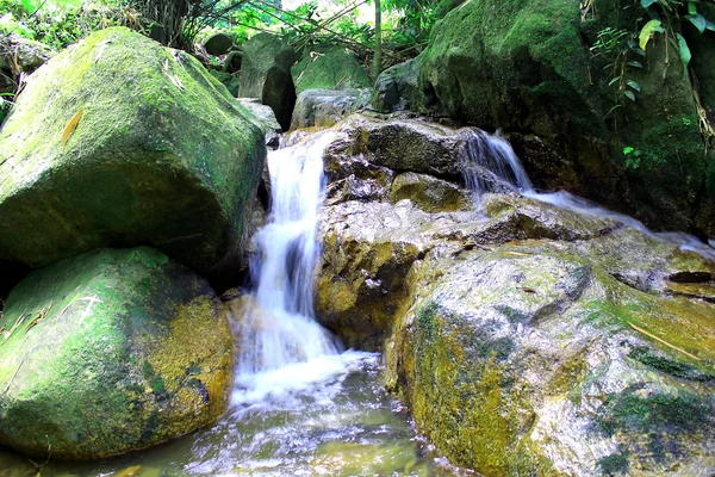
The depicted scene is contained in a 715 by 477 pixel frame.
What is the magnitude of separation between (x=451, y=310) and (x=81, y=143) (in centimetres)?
257

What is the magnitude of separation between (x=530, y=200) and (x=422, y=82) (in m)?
2.75

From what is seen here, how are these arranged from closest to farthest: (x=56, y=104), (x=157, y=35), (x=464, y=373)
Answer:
1. (x=464, y=373)
2. (x=56, y=104)
3. (x=157, y=35)

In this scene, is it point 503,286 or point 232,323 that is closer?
point 503,286

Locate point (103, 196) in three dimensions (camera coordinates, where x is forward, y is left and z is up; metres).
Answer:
(3.26, 1.73, 0.29)

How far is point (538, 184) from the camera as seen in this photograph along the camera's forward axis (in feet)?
16.6

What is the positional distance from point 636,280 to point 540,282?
114cm

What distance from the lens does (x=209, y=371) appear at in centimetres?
334

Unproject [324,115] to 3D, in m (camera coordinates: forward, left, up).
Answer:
(7.84, 0.54, 2.02)

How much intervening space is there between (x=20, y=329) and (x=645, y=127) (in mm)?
5210

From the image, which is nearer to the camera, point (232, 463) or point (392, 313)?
point (232, 463)

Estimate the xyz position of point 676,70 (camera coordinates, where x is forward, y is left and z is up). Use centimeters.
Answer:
(395, -264, 138)

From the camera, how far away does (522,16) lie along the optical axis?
471 cm

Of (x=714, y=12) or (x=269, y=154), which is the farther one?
(x=269, y=154)

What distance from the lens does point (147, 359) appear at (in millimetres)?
3090

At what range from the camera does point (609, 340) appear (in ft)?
7.07

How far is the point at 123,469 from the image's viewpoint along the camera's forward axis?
2.70m

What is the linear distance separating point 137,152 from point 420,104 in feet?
14.2

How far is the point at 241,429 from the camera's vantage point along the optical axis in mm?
3047

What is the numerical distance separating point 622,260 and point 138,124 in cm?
356

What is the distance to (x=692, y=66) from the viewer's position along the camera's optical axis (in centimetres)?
404

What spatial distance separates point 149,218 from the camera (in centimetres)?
347

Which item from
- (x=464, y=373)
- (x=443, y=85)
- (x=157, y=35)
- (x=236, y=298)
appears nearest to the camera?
(x=464, y=373)
